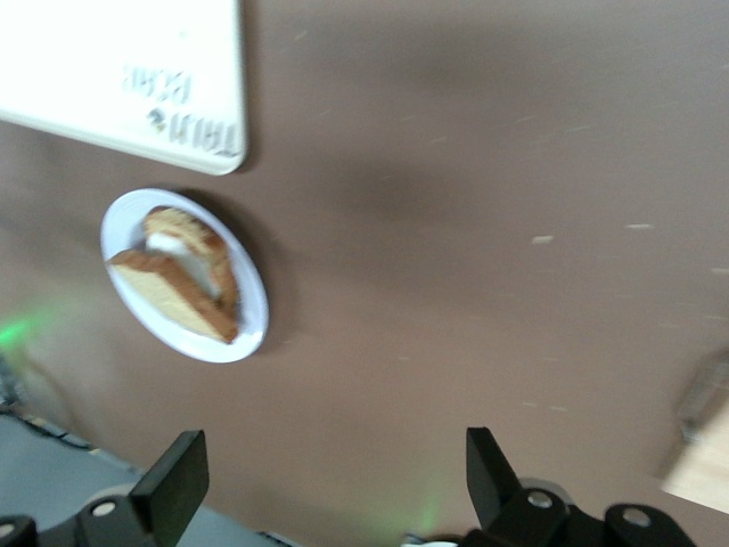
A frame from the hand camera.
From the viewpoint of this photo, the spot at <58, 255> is 0.62 m away.
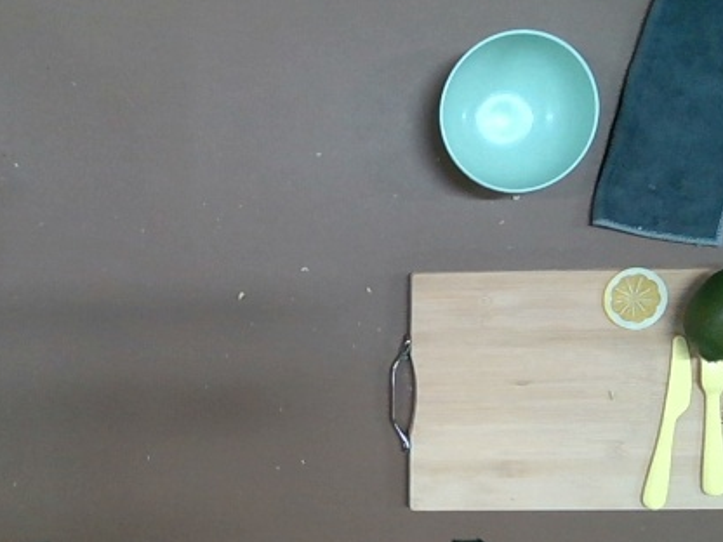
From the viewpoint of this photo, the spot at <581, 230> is 0.65 m away.
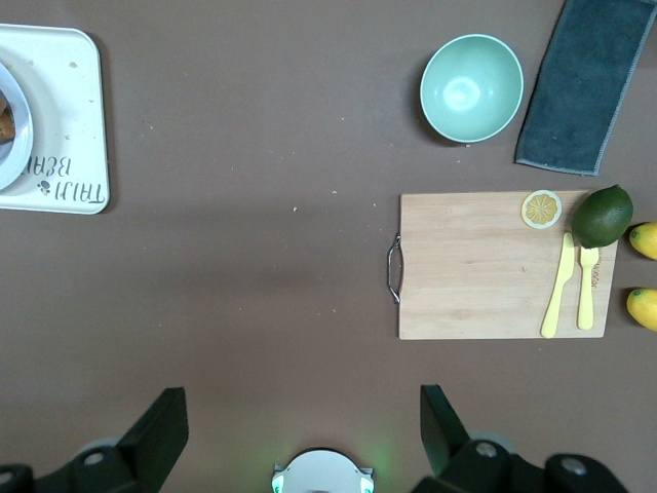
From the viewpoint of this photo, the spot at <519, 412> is 0.68 m away.
